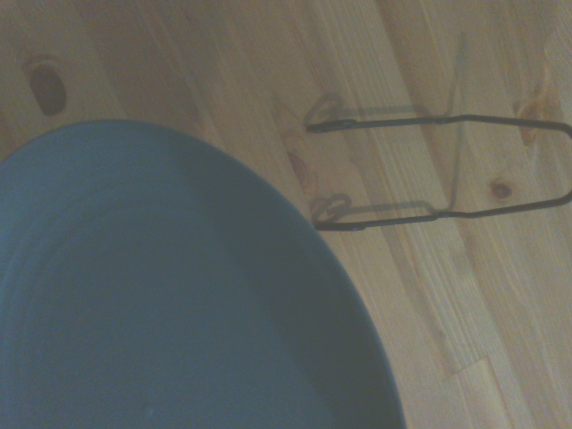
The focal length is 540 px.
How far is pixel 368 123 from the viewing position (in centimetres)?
40.4

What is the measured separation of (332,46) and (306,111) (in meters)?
0.050

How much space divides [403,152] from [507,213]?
4.13 inches

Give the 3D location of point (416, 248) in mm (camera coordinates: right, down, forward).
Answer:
(105, 21, 427)

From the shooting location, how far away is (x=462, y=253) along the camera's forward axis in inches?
17.21

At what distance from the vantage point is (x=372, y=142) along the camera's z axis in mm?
409

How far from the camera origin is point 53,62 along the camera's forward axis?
35.0cm

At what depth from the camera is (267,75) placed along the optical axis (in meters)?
0.385

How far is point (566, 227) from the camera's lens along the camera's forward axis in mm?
459

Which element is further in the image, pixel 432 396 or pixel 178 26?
pixel 432 396

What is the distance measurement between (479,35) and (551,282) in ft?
0.701

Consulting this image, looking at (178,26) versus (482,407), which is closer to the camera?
(178,26)

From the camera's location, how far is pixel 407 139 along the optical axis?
1.364ft

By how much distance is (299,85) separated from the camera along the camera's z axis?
39.1 cm

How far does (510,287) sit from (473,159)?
0.112 metres

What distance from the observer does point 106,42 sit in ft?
1.171

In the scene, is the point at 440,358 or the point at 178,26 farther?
the point at 440,358

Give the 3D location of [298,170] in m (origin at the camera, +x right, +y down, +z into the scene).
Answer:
(0.011, -0.038, 0.397)

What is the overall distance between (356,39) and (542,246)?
0.760ft

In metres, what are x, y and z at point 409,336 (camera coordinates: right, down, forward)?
(0.101, 0.092, 0.432)

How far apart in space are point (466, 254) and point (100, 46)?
0.313 meters
